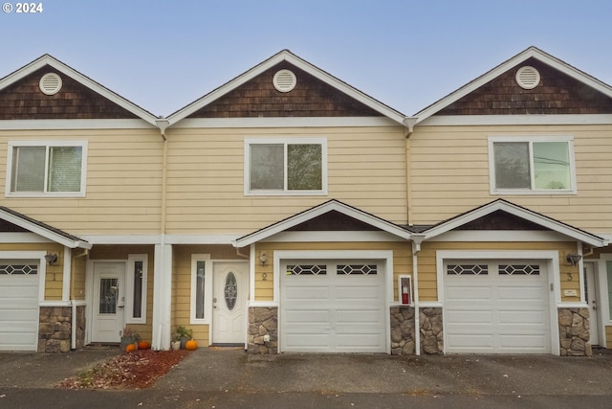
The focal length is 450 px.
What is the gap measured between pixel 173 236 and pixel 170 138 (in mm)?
2317

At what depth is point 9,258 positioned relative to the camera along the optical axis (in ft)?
32.3

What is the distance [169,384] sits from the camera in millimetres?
7188

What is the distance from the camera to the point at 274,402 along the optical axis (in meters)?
6.28

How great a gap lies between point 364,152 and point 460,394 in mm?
5583

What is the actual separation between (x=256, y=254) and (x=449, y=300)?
4.31 m

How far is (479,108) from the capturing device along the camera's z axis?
10.5 metres

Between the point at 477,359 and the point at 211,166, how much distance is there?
707 cm

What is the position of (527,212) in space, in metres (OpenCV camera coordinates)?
(4.62, 0.16, 9.33)

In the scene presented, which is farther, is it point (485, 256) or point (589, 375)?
point (485, 256)

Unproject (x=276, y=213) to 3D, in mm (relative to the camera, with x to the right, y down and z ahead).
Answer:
(-667, 197, 10219)

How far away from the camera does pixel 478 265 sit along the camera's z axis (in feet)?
32.2

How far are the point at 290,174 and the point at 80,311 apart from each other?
18.7 ft

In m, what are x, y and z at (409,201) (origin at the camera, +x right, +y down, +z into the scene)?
(2.37, -0.07, 10.20)

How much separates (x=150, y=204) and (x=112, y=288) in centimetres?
244

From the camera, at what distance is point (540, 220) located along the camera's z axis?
9320mm

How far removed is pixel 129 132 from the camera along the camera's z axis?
34.7 feet

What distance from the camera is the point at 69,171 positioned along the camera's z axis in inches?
414

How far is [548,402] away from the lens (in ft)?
20.8

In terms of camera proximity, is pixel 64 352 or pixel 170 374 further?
pixel 64 352

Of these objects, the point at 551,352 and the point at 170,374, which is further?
the point at 551,352
